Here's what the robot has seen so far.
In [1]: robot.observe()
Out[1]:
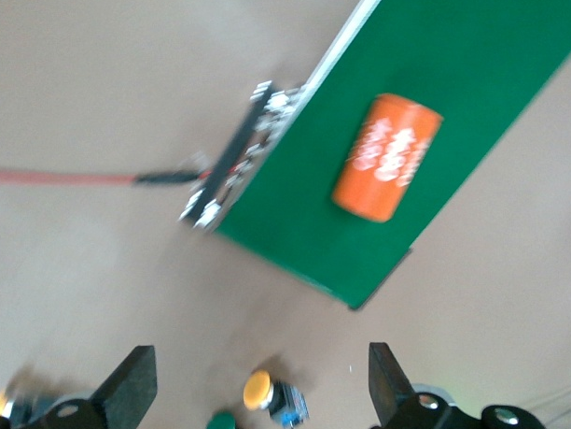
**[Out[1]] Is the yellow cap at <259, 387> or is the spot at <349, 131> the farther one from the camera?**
The yellow cap at <259, 387>

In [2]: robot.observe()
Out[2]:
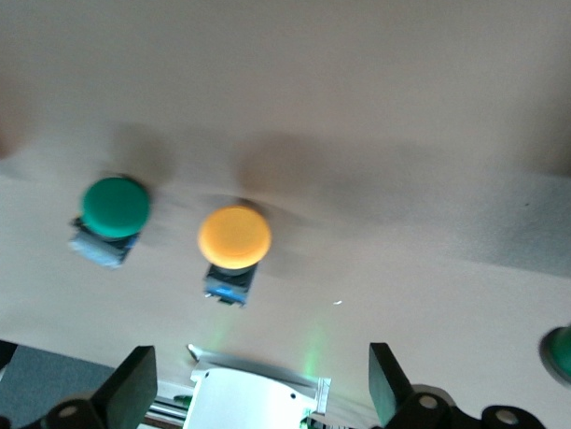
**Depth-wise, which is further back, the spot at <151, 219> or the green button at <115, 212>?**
The spot at <151, 219>

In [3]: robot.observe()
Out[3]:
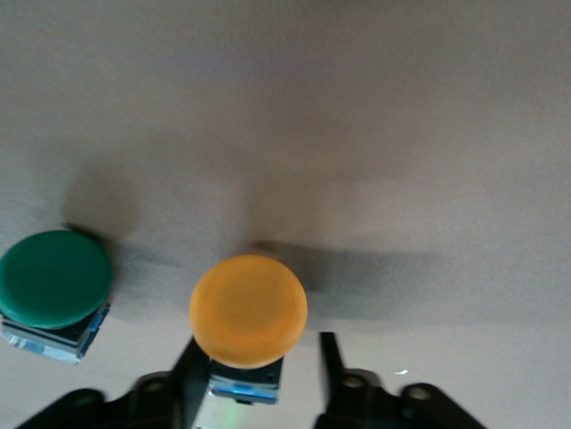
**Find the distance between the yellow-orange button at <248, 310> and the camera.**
4.4 in

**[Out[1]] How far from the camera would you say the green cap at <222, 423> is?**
16.9 in

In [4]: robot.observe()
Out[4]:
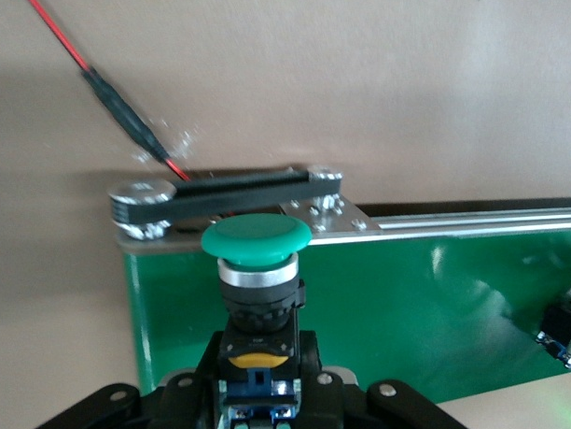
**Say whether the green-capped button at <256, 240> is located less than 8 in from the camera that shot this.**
Yep

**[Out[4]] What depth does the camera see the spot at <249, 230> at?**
4.8 in

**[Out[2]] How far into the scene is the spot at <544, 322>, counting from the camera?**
9.5 in

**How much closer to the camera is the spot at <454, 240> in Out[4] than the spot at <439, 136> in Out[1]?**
2.4 in

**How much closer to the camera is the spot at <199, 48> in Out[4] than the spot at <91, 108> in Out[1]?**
4.0 in

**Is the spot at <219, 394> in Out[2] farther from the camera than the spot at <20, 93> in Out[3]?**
Yep

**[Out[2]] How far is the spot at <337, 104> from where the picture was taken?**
6.0 in

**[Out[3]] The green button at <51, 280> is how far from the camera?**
5.2 in

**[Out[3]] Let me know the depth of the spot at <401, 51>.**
3.1 in

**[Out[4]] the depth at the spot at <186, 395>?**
4.3 in

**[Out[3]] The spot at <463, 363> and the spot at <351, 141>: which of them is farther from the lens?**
The spot at <463, 363>

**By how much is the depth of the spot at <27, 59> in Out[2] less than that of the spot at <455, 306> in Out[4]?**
2.6 in

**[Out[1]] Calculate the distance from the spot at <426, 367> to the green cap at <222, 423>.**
10.5 in

